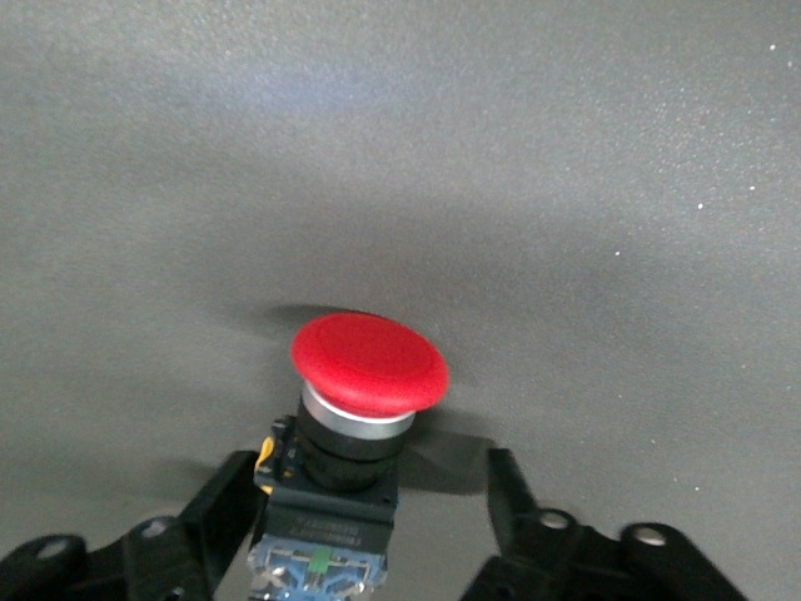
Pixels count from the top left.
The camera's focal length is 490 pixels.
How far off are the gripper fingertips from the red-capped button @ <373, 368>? My estimate: 0.072m.
